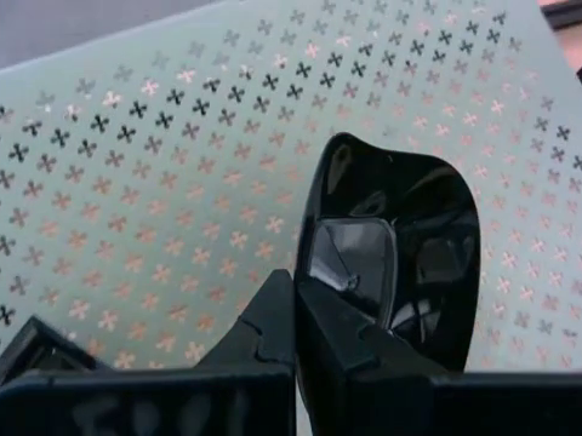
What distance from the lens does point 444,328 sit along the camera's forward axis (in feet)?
0.473

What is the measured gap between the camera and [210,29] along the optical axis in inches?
6.47

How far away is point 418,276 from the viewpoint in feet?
0.470

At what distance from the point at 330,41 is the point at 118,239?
123mm

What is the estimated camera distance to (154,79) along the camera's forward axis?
0.514 ft

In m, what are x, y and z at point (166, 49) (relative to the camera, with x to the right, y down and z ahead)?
(-0.052, -0.070, 0.159)

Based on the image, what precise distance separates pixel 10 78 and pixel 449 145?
0.599 ft

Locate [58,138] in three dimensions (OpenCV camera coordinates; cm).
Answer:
(-9.0, -3.1, 14.5)

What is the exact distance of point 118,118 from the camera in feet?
0.496

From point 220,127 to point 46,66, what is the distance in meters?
0.073

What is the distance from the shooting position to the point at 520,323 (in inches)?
6.59

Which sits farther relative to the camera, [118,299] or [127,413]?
[118,299]

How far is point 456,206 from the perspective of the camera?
155 millimetres

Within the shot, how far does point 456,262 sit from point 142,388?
5.45 inches

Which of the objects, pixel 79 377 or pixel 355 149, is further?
pixel 355 149

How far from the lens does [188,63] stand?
16.0cm

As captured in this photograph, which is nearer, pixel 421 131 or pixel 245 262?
pixel 245 262

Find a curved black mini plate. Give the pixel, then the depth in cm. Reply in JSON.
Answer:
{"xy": [404, 242], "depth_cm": 14.3}
